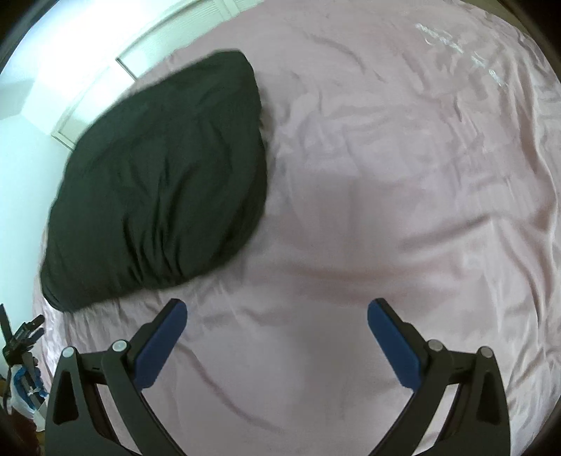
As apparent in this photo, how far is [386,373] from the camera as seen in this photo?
12.8 centimetres

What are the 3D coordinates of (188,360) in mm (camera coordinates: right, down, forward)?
(-101, 140, 200)

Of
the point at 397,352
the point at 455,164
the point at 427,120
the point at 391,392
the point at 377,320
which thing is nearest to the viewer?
the point at 397,352

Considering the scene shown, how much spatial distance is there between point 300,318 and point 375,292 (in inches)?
2.53

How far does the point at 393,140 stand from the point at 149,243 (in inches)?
10.54

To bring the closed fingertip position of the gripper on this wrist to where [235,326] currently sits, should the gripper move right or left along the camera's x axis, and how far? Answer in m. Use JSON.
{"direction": "left", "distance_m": 0.042}

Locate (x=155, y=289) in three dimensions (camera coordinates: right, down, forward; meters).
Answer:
(-0.147, 0.064, 0.225)

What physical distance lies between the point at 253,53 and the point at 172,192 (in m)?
0.436

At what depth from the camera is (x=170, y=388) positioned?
19.2 cm

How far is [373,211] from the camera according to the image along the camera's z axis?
0.176 metres

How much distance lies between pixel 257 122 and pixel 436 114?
0.229 meters

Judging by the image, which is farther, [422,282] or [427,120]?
[427,120]

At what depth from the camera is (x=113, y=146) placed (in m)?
0.185

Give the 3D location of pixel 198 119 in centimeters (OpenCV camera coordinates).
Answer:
(-7.7, -11.5, 18.0)

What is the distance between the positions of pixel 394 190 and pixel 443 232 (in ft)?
0.198

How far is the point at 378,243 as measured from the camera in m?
0.159

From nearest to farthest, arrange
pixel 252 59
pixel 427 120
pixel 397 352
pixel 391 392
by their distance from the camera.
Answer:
pixel 397 352 < pixel 391 392 < pixel 427 120 < pixel 252 59

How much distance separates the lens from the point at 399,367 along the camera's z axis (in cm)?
6.6

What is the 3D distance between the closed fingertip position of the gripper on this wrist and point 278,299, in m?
0.057

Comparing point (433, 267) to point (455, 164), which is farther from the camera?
point (455, 164)

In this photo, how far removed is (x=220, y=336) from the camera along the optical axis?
19.5cm

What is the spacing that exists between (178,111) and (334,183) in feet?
0.615

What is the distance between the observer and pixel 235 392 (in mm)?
167

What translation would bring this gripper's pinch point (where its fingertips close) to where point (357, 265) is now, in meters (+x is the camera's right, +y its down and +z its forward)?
(0.061, -0.014, 0.031)

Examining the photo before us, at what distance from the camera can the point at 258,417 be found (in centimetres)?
15.0

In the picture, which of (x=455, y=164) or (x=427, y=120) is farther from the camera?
(x=427, y=120)

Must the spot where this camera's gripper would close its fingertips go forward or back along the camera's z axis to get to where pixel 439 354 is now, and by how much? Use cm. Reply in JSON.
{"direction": "back", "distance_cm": 7.5}
